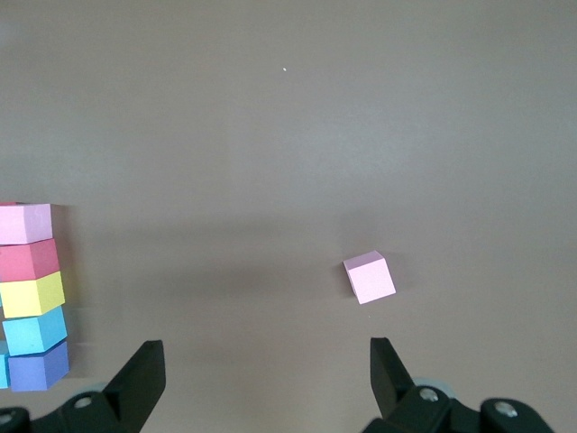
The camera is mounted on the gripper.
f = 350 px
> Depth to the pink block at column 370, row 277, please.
55.2 centimetres.
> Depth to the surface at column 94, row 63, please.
58.6 centimetres.
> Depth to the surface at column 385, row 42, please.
57.1 centimetres.
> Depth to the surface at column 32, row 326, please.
57.0 centimetres.
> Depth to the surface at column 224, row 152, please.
59.7 centimetres.
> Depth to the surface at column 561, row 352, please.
61.9 centimetres.
